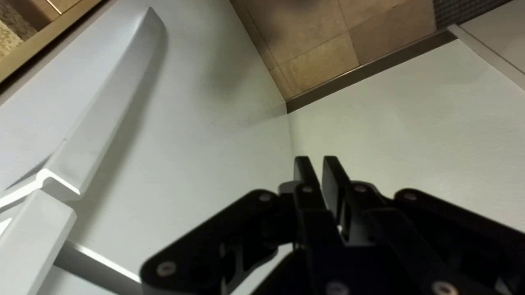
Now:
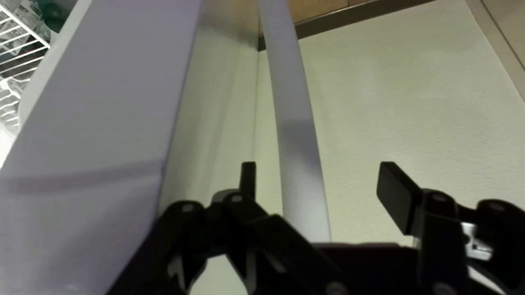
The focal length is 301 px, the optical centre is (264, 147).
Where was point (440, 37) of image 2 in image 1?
[449, 74]
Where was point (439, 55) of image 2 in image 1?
[453, 87]
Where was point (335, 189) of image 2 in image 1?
hidden
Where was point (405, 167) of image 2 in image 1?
[450, 187]
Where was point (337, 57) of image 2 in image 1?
[359, 106]
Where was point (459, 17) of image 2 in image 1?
[462, 57]
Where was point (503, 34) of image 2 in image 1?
[507, 62]
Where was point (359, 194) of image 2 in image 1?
hidden
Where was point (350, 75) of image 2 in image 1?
[374, 118]
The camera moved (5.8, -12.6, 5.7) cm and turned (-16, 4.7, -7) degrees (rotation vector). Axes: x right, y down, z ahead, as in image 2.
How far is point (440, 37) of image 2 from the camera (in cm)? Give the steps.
Same point in image 1: (449, 74)
Lens distortion: small
Corrected for the turn = (449, 74) rotated by (16, -4.7, 7) degrees = (446, 7)
Parallax in y = 7 - 37 = -30 px
Pixels from centre = 7 - 147 = -140 px
Depth = (focal length · move down - pixels from centre · move ahead) / parallax = (301 · (-12.6) - (-140) · 5.7) / (-30) = (-3792.6 - (-798)) / (-30) = -2994.6 / (-30) = 99.8 cm
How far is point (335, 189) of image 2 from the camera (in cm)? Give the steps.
Same point in image 1: hidden, so can't triangulate
Depth ≈ 83.9 cm
